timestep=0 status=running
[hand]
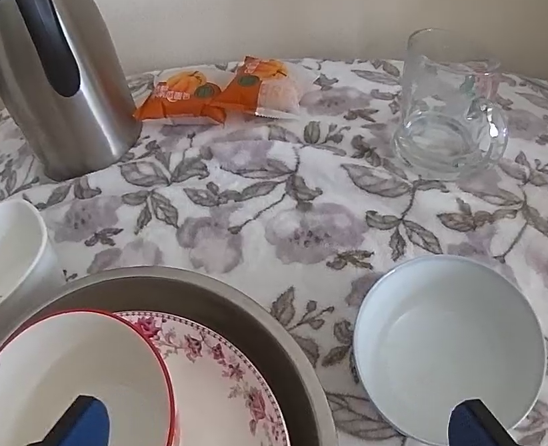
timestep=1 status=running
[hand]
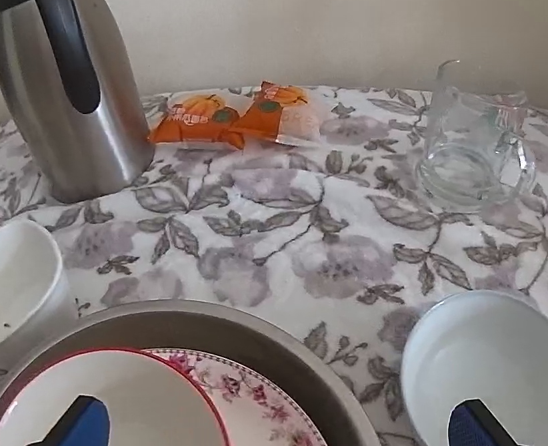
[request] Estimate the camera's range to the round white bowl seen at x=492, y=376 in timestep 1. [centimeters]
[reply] 21.7 centimeters
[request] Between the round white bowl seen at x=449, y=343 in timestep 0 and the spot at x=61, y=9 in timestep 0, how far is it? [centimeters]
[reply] 39.7 centimeters
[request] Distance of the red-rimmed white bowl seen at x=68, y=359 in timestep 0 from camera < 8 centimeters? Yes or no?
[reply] no
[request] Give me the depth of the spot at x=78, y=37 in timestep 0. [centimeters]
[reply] 31.2 centimeters
